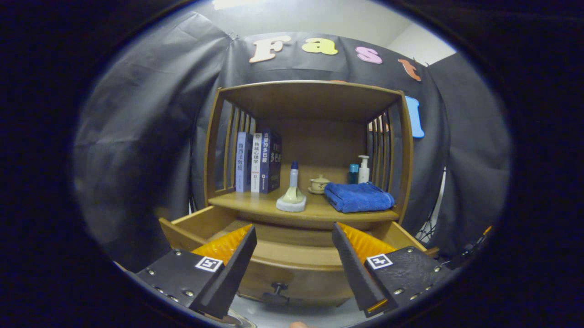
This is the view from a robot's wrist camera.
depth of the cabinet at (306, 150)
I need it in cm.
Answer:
68.1 centimetres
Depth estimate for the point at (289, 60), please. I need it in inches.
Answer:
25.7 inches
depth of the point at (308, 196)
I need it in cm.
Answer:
52.5 centimetres
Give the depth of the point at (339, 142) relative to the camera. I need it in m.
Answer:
0.658 metres
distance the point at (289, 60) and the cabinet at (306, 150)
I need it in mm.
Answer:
651 millimetres
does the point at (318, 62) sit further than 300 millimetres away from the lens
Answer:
yep
